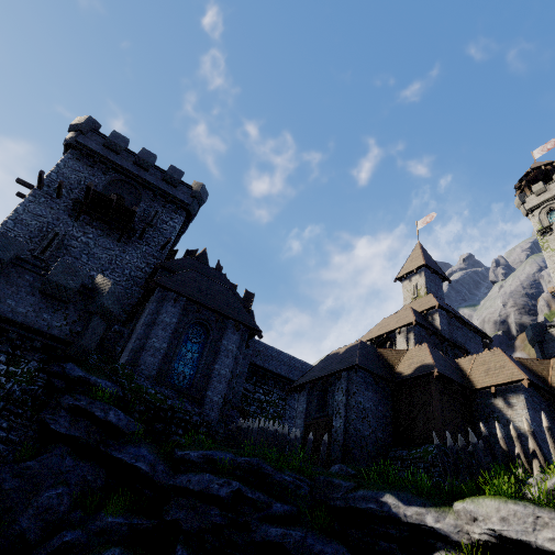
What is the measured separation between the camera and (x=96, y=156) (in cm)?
2722

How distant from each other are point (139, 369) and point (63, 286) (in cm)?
526

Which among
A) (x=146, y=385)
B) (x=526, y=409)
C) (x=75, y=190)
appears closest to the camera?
(x=146, y=385)

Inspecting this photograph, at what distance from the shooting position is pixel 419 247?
4143 centimetres

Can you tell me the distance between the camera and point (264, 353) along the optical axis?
118 ft

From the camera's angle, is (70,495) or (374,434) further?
(374,434)

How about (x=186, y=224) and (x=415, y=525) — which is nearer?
(x=415, y=525)

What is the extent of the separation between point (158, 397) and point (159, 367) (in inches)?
64.7

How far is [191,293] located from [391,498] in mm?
13862

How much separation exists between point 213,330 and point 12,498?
1079 cm

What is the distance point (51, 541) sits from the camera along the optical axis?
1177 centimetres

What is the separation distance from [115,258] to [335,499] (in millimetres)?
20573

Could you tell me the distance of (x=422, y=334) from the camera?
27.2m

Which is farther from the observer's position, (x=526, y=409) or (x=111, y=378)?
(x=526, y=409)

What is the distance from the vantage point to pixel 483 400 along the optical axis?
20101 mm

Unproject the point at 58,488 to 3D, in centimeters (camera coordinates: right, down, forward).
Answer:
(-794, 763, 1271)

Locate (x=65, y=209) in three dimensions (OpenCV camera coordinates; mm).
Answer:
(-14947, -4793, 24481)

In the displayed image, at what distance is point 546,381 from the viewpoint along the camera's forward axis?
68.1ft

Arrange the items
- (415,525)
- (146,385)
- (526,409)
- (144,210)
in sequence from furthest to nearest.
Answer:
(144,210), (526,409), (146,385), (415,525)

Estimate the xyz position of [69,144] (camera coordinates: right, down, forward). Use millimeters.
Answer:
(-15924, -10172, 26581)

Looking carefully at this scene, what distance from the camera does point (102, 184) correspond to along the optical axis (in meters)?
26.7

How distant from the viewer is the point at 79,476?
13351mm

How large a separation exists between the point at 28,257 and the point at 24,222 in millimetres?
2583
